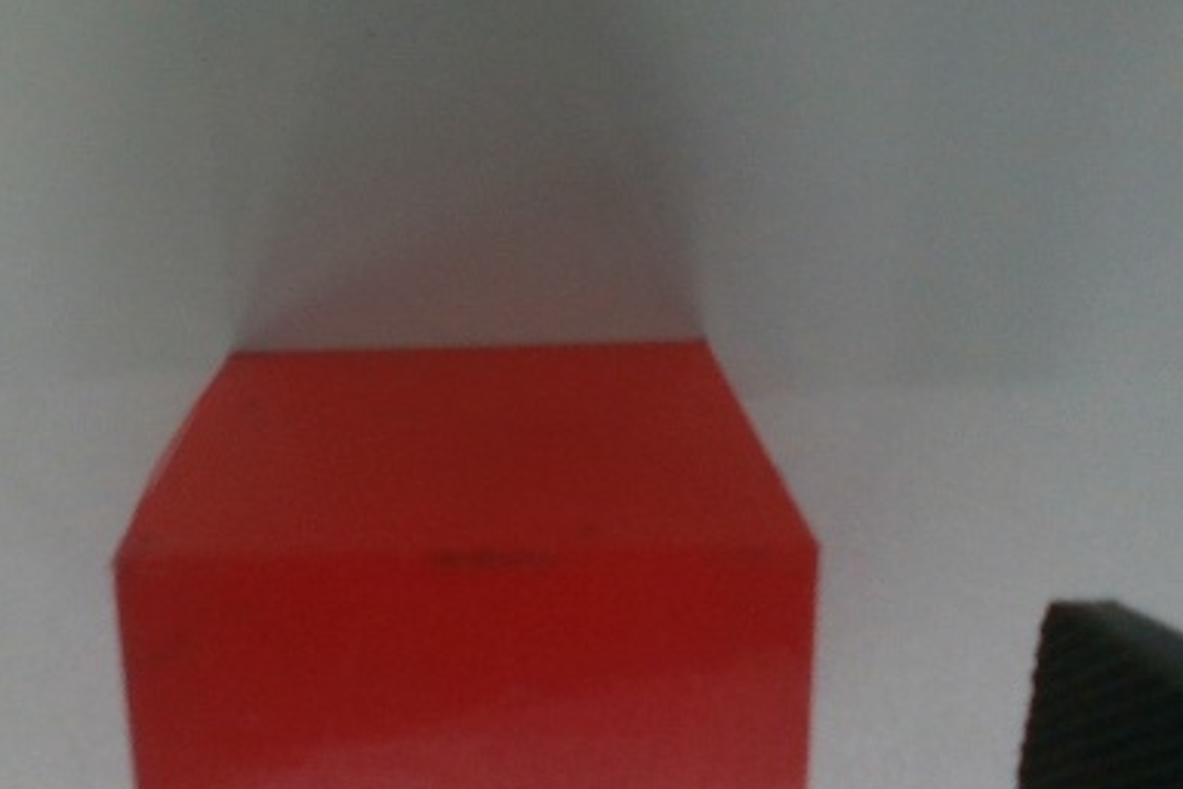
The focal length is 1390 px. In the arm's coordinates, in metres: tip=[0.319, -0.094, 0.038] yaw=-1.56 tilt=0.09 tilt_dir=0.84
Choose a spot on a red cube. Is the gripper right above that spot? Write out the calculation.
Red cube: at (463, 608)
Spot straight below the gripper: (475, 736)
Error right in the image ≈ 0.000 m
Error up in the image ≈ 0.018 m
Image right, in the arm's axes = (cos(yaw), sin(yaw)) = (cos(-1.56), sin(-1.56)) = (0.011, -1.000)
Image up, in the arm's axes = (-sin(yaw), cos(yaw)) = (1.000, 0.011)
Move = error right × image right + error up × image up = 0.000 × (0.011, -1.000) + 0.018 × (1.000, 0.011) = (0.018, 0.000) m
Target = tip + move = (0.319, -0.094) + (0.018, 0.000) = (0.337, -0.094) m
Length of the move = √(0.018² + 0.000²) = 0.018 m
Lined up (within 0.02 m)? 0.018 < 0.02, so yes
